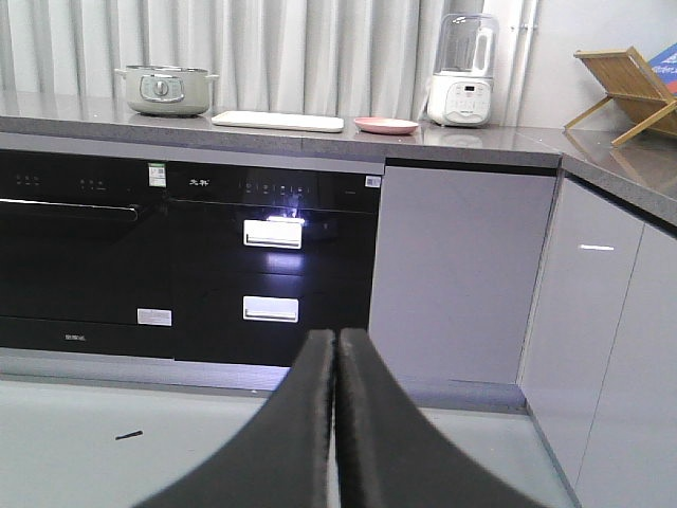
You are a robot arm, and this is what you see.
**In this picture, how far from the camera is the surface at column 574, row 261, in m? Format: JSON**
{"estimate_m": 1.303}

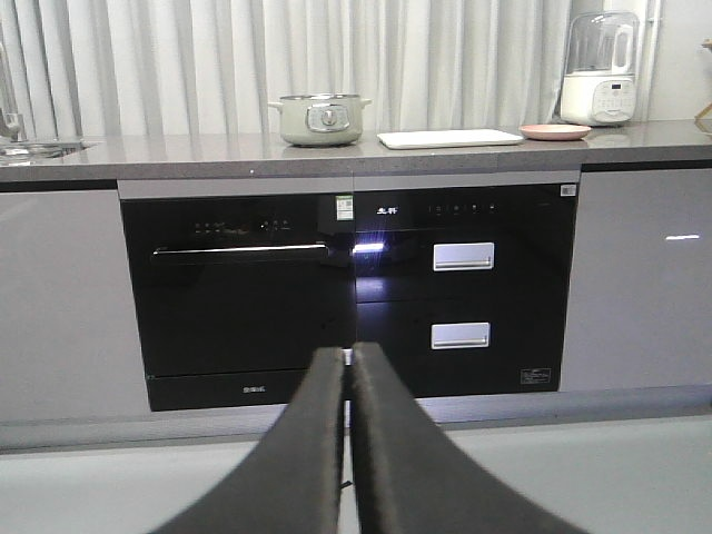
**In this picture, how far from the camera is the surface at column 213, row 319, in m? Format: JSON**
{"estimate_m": 1.388}

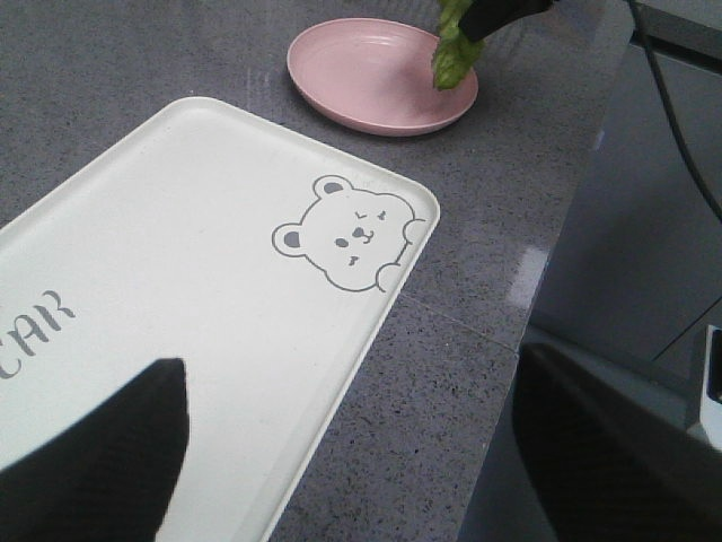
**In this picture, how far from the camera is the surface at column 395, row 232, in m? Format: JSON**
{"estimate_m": 0.454}

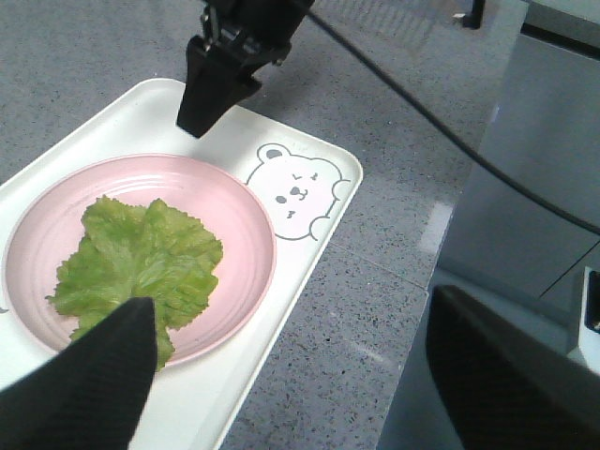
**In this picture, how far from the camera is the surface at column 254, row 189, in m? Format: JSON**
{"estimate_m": 0.444}

